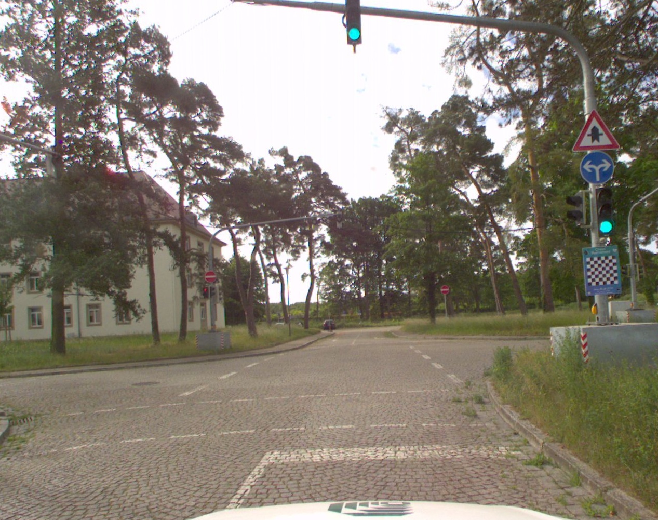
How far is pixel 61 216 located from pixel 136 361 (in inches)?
302

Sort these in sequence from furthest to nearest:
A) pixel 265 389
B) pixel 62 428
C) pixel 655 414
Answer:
pixel 265 389 > pixel 62 428 > pixel 655 414

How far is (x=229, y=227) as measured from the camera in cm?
2736

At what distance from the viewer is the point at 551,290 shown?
3933 cm

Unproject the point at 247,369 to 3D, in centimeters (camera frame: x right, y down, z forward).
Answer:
(-256, 352, 1621)

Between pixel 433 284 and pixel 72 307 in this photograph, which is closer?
pixel 433 284

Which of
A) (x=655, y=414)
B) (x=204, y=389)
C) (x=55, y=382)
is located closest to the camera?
(x=655, y=414)

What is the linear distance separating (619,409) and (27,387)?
1585cm

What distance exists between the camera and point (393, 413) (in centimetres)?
763

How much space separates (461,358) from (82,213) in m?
19.3

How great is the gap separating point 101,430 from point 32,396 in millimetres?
6564

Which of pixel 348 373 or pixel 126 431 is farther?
pixel 348 373

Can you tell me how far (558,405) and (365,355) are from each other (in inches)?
532

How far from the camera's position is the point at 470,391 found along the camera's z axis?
893cm

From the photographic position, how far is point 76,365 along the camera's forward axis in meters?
21.6

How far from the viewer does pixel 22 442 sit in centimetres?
803

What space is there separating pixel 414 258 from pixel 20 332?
40.2 m

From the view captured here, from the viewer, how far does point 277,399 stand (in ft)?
31.6

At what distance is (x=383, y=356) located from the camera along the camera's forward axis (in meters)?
18.1

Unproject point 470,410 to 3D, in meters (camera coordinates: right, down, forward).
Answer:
(2.19, 2.28, 7.42)

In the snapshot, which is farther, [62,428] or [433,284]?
[433,284]

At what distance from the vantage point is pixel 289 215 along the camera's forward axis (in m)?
32.0

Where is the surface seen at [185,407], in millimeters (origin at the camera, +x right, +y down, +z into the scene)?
(-2702, 2778, 9580)
